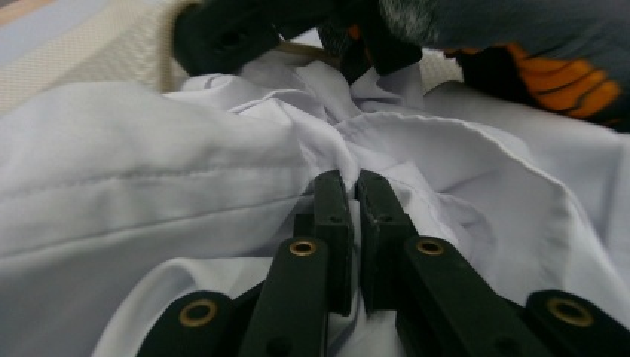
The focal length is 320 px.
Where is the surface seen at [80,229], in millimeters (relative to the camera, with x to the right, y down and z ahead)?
(-52, 11, 72)

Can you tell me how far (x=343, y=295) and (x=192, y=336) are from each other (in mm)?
36

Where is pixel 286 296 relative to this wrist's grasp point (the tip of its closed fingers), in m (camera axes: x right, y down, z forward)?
(-0.015, 0.013, -0.059)

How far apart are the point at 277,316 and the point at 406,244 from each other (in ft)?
0.105

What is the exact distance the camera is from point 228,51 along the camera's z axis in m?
0.119

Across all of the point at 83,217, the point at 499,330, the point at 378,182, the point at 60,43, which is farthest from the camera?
the point at 60,43

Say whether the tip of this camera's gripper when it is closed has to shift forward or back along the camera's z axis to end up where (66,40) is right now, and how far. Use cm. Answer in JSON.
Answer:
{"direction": "forward", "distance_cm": 17.3}

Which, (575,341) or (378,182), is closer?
(575,341)

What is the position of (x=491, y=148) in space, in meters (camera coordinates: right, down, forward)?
(0.062, -0.011, 0.112)

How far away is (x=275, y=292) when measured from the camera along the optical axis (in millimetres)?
56

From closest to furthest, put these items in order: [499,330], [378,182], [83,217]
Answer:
[499,330], [83,217], [378,182]

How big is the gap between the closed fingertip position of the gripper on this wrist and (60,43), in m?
0.319

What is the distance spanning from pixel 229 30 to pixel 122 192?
0.070m

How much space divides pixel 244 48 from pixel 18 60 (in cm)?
27.2

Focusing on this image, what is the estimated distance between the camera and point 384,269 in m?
0.074

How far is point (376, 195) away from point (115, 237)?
0.215 ft

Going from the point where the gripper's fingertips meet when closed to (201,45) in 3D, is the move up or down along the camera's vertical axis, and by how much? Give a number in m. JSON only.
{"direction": "up", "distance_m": 0.055}

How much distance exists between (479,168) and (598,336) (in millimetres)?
73

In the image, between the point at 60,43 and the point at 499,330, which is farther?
the point at 60,43

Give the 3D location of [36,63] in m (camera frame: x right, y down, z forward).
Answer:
(-0.235, -0.097, 0.270)

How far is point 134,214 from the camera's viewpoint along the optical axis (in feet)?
0.255

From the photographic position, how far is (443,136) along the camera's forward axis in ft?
0.382

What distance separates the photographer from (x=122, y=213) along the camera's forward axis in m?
0.076

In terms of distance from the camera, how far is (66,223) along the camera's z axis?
2.76 inches

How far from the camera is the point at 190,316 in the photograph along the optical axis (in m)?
0.054

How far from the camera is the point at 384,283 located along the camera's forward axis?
0.245 ft

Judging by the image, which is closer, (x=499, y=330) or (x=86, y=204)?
(x=499, y=330)
